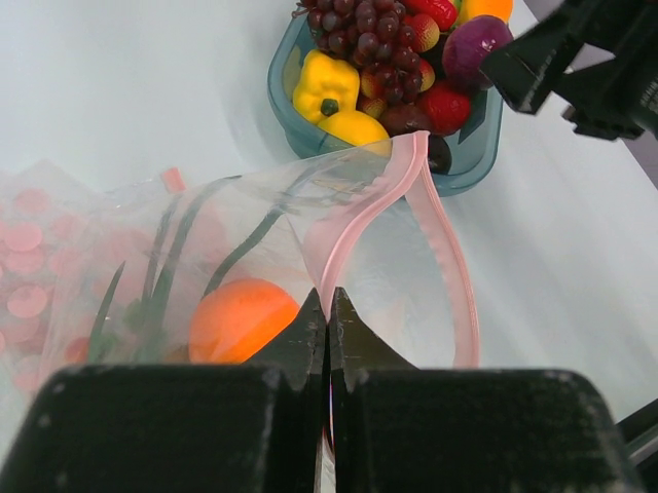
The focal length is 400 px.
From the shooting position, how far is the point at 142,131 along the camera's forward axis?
1.344ft

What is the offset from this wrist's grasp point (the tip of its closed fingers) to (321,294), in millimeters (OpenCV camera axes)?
(-2, -1, -21)

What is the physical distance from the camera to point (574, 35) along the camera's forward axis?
24.1 cm

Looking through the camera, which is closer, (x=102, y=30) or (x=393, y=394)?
(x=393, y=394)

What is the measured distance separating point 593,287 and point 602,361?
0.087 metres

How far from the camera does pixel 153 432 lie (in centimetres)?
3.0

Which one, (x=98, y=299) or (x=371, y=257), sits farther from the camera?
(x=371, y=257)

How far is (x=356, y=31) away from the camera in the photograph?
0.391m

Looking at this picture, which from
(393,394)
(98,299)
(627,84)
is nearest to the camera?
(393,394)

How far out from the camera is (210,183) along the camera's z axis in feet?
1.318

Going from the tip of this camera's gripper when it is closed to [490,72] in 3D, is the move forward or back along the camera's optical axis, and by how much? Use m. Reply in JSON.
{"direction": "forward", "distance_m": 0.149}

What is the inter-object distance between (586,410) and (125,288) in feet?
1.221

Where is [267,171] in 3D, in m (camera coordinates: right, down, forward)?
(-0.070, -0.077, 0.424)

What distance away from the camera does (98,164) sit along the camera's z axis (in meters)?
0.383

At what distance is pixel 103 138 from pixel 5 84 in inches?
4.17

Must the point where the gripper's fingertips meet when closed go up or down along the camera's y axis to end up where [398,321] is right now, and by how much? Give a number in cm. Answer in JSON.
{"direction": "down", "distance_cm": 6.0}

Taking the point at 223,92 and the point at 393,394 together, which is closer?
the point at 393,394

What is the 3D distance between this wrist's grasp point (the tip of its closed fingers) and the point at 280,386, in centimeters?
11.2

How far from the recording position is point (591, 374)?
420mm

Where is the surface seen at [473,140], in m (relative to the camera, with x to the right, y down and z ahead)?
(0.154, -0.114, 0.440)

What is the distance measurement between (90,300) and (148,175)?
13.2cm

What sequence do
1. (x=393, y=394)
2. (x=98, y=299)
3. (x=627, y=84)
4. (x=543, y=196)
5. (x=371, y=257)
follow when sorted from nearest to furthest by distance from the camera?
(x=393, y=394) < (x=627, y=84) < (x=98, y=299) < (x=371, y=257) < (x=543, y=196)

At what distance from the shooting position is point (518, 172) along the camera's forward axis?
1.696 ft

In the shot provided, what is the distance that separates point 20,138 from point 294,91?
0.268 meters

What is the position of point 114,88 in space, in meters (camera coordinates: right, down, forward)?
(-0.233, -0.164, 0.422)

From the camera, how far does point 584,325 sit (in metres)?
0.444
